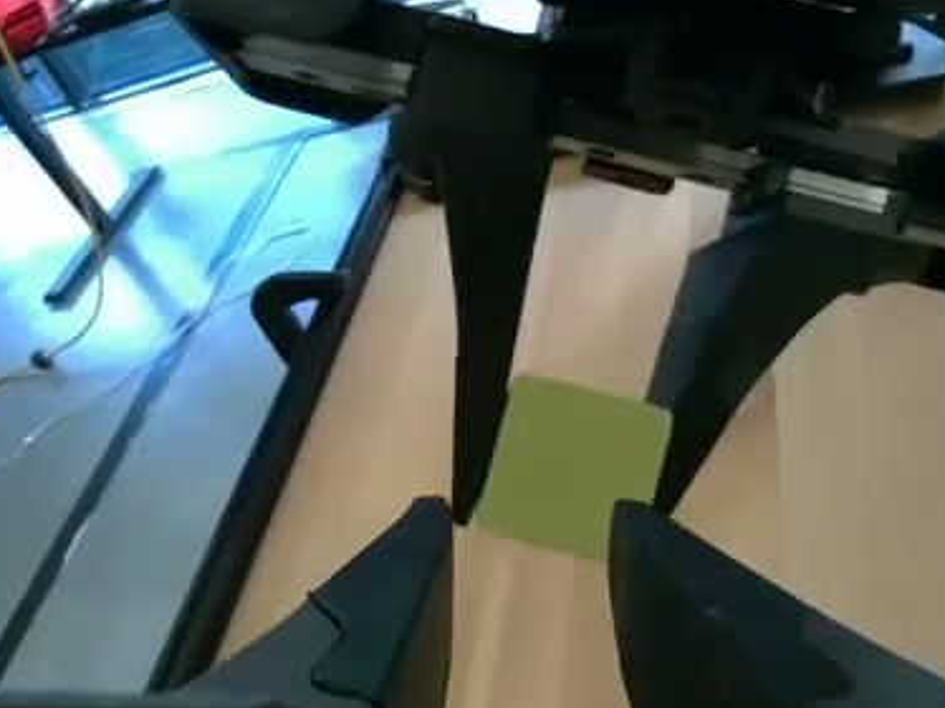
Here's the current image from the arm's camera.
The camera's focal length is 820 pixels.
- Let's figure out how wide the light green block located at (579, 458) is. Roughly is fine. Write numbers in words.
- Thirty millimetres.
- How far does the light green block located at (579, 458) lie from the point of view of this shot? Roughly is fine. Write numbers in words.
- One hundred fifty-six millimetres.
